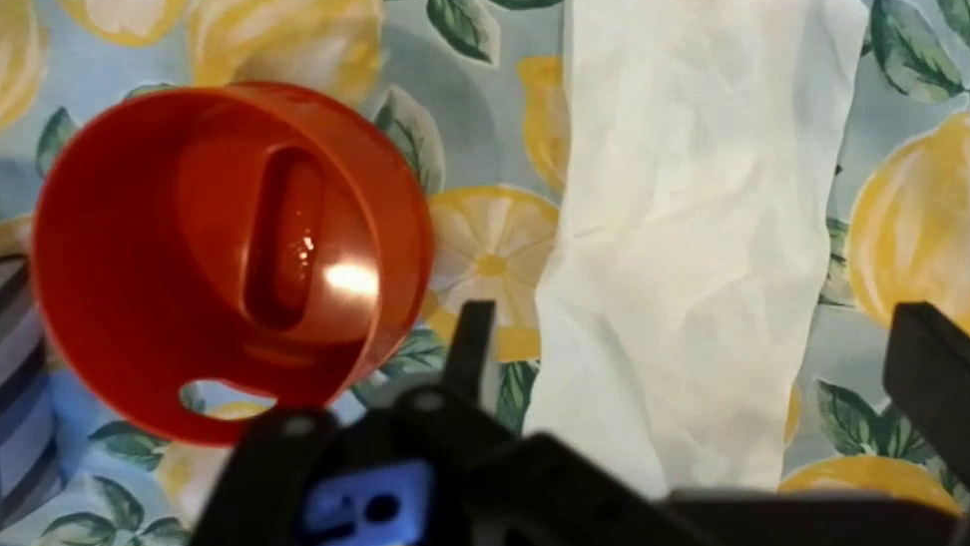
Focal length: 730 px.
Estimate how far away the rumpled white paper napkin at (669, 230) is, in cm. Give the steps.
Real span ~ 9.7 cm
Endpoints: (560, 220), (828, 247)
Span in pixels = sqrt((828 - 560)**2 + (247 - 220)**2) = 269 px
Distance from the camera = focal length * real span / span in pixels = 730 * 9.7 / 269 = 26.3 cm
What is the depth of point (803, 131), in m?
0.261
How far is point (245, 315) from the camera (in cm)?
29.7
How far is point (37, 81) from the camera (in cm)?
30.5
